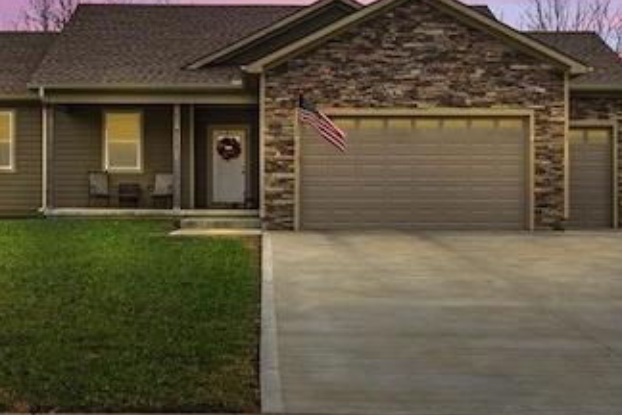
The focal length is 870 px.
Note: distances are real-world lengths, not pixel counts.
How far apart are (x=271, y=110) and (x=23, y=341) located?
1106cm

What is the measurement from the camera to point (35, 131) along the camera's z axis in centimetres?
2205

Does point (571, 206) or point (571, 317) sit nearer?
point (571, 317)

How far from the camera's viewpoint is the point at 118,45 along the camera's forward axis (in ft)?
74.8

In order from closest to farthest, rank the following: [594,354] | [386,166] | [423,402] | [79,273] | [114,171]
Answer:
[423,402], [594,354], [79,273], [386,166], [114,171]

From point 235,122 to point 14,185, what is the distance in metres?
5.80

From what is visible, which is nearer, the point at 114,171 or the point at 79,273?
the point at 79,273

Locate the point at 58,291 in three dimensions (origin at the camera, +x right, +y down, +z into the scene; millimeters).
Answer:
(-3023, 999, 10452)

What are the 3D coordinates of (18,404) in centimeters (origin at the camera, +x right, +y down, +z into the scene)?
(-205, 138, 613)

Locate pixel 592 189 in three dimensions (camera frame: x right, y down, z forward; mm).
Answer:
(6919, -451, 21575)

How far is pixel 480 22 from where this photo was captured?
18.5 meters

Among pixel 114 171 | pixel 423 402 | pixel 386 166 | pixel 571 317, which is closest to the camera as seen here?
pixel 423 402

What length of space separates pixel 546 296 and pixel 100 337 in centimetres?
562

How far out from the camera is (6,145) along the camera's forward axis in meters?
22.0

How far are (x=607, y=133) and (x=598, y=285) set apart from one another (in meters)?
10.9

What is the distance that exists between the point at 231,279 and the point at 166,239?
4744 mm

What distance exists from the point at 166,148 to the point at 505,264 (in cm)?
1091

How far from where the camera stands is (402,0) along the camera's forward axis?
1842cm

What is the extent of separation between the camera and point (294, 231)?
18.1m

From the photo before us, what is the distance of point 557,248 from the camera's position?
609 inches

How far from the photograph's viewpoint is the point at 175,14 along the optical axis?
81.6 feet

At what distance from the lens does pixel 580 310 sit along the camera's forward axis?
1015 centimetres

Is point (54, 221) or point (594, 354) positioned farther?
point (54, 221)
